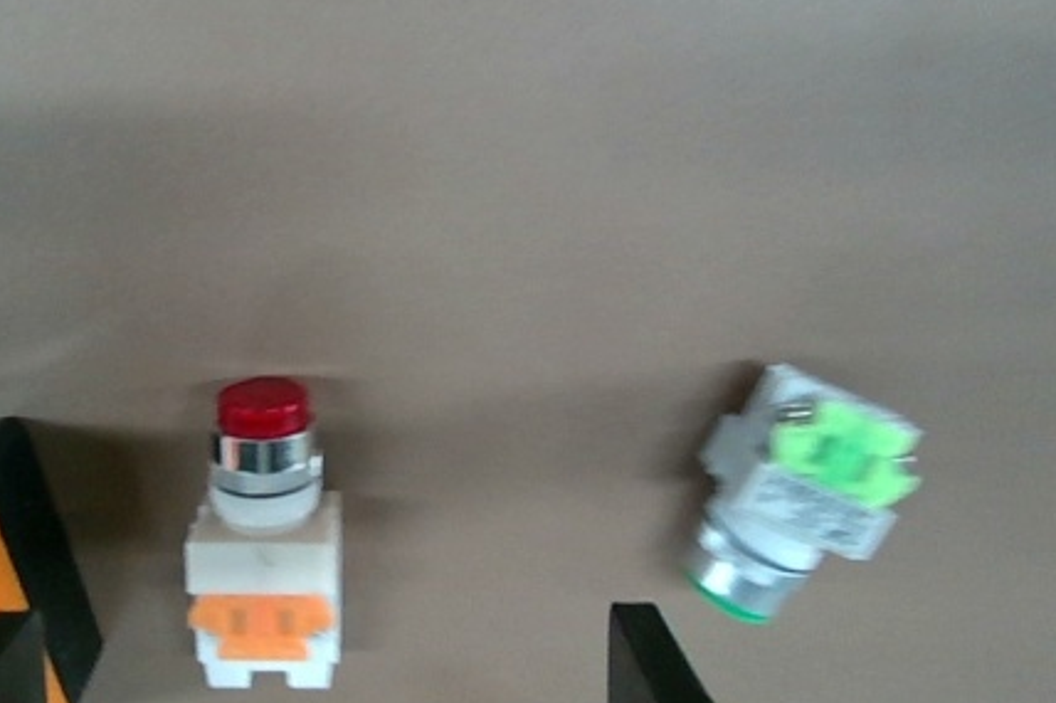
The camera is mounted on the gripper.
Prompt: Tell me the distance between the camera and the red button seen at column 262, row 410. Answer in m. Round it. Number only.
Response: 0.23

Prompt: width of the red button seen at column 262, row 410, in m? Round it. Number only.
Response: 0.02

